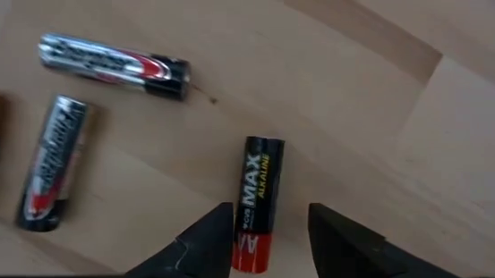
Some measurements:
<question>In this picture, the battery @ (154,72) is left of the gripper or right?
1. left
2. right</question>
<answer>1</answer>
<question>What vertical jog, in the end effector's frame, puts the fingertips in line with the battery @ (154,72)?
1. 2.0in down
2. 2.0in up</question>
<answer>2</answer>
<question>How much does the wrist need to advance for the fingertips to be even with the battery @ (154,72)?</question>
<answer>0.3in.</answer>
